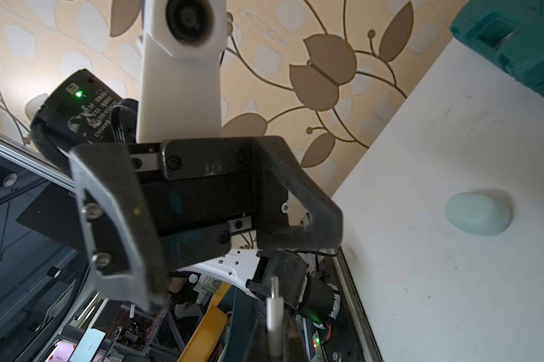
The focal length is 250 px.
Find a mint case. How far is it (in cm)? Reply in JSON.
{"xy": [477, 213], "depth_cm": 27.5}
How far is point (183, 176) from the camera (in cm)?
15.4
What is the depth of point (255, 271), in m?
0.393
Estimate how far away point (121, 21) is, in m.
0.527
